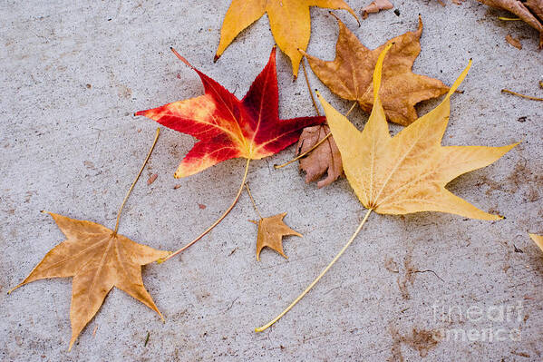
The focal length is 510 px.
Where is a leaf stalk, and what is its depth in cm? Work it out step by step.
Pixel: (317, 278)
Edge pixels: (261, 331), (372, 209)
Span in the image = √((372 − 261)² + (331 − 209)²) = 165 px
Actual span ≈ 10.7 cm
Depth = focal length × actual span ÷ span in the image = 510 × 10.7 ÷ 165 = 33.1 cm
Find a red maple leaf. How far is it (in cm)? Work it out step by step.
Pixel: (230, 122)
Edge pixels: (136, 114), (324, 118)
Span in the image = √((324 − 136)² + (118 − 114)²) = 188 px
Actual span ≈ 12.0 cm
Depth = focal length × actual span ÷ span in the image = 510 × 12.0 ÷ 188 = 32.6 cm
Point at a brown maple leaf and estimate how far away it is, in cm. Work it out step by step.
Pixel: (97, 264)
Edge pixels: (70, 347), (157, 130)
Span in the image = √((157 − 70)² + (347 − 130)²) = 234 px
Actual span ≈ 15.3 cm
Depth = focal length × actual span ÷ span in the image = 510 × 15.3 ÷ 234 = 33.3 cm
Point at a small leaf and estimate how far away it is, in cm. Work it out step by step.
Pixel: (273, 233)
Edge pixels: (256, 259), (286, 212)
Span in the image = √((286 − 256)² + (259 − 212)²) = 56 px
Actual span ≈ 3.7 cm
Depth = focal length × actual span ÷ span in the image = 510 × 3.7 ÷ 56 = 33.7 cm
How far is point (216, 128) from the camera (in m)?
0.321
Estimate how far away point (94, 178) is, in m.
0.357
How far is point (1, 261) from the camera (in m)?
0.347
